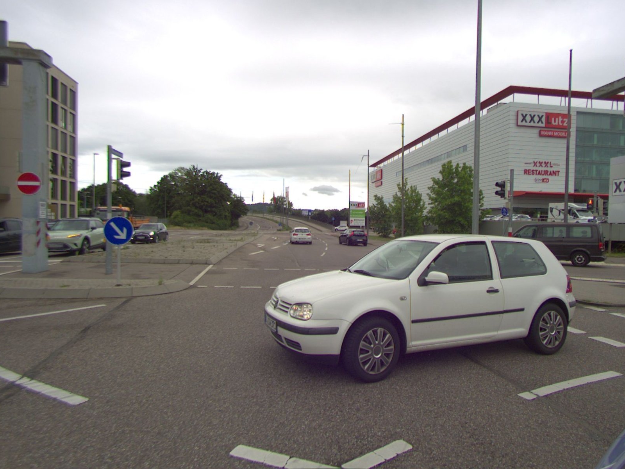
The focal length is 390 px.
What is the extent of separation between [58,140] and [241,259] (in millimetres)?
56865

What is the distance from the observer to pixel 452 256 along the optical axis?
4.34 meters

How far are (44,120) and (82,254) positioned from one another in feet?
18.2

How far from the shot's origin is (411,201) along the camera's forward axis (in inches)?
1890

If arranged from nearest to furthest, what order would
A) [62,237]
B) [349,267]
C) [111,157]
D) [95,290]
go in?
[349,267], [95,290], [111,157], [62,237]

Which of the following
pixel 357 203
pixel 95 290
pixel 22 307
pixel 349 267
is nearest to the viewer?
pixel 349 267

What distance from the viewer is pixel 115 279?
10184 millimetres

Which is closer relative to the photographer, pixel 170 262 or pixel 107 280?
pixel 107 280

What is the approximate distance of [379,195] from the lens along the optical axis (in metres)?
60.8

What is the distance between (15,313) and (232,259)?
10.4 metres

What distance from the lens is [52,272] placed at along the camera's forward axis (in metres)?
11.0

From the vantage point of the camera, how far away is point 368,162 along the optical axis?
168 ft

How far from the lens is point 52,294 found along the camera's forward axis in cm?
773

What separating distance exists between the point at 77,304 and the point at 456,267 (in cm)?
650

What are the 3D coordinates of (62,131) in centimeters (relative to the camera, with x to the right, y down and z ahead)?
(-3788, -1504, 6062)

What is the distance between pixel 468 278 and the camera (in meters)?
4.25

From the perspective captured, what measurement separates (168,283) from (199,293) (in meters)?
0.85

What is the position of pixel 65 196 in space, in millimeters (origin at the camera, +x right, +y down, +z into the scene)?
(-38163, -5718, 61855)

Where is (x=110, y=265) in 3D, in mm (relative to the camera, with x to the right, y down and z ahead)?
(-6632, 971, 13154)

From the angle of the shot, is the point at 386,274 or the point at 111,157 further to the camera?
the point at 111,157

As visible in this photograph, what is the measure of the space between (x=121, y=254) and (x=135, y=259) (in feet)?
3.95

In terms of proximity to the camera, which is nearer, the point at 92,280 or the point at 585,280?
the point at 92,280

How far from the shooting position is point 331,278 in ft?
14.9
